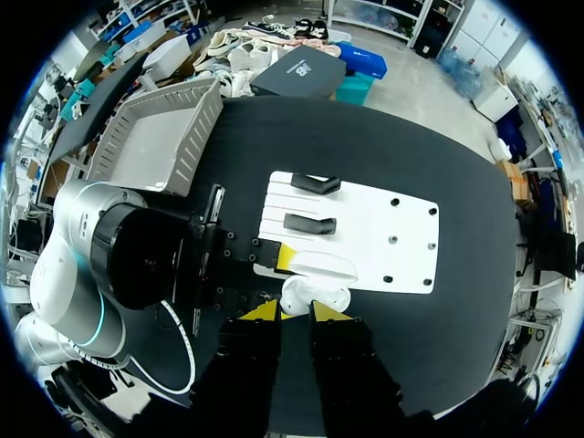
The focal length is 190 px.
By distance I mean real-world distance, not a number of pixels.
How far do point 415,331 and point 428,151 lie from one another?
347mm

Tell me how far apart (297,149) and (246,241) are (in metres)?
0.222

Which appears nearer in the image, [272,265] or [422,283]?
[272,265]

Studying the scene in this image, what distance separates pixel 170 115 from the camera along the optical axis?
1.109ft

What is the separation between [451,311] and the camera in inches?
10.04

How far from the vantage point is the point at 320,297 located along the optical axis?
0.124 metres

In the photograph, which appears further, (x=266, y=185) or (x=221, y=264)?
(x=266, y=185)

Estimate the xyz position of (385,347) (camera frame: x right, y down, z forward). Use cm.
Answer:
(15.1, 19.9, 25.4)

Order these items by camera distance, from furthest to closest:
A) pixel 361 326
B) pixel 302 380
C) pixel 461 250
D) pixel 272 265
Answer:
pixel 461 250 > pixel 302 380 > pixel 272 265 > pixel 361 326

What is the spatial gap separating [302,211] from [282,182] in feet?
0.183

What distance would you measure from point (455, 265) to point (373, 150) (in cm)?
26.9

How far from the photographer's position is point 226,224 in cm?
29.2

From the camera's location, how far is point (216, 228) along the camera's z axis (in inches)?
5.59

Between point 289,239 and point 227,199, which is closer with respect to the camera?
point 289,239

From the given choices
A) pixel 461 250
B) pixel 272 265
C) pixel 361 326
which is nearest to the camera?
pixel 361 326

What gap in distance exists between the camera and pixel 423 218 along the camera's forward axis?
0.275m

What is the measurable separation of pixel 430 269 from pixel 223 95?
798mm

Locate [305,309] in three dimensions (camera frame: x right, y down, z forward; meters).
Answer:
(0.006, 0.052, 0.116)

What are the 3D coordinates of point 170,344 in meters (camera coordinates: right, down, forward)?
(-0.243, 0.223, 0.264)

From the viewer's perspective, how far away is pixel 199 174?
30.8cm

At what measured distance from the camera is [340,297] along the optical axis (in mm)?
128

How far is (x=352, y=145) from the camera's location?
1.004 ft

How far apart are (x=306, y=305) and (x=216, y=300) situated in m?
0.074
